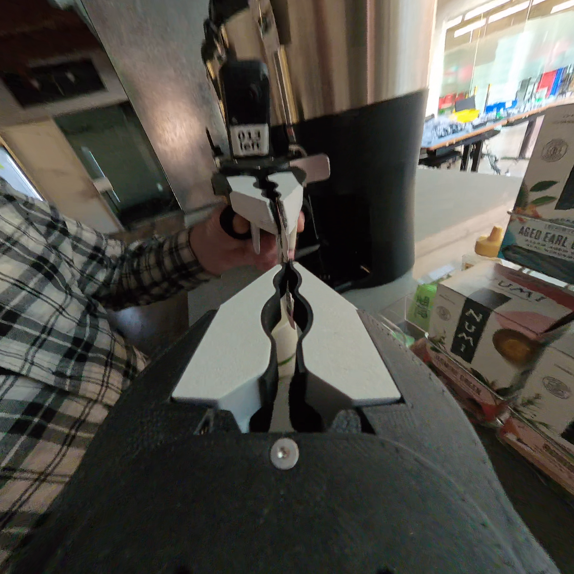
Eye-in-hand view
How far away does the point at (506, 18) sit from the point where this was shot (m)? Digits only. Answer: 4.074
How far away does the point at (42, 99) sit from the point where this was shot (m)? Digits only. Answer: 4.463
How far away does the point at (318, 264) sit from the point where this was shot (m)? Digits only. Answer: 0.575
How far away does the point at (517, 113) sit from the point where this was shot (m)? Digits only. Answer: 2.985
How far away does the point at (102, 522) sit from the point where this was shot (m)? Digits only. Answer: 0.041
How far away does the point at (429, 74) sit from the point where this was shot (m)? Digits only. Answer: 0.338
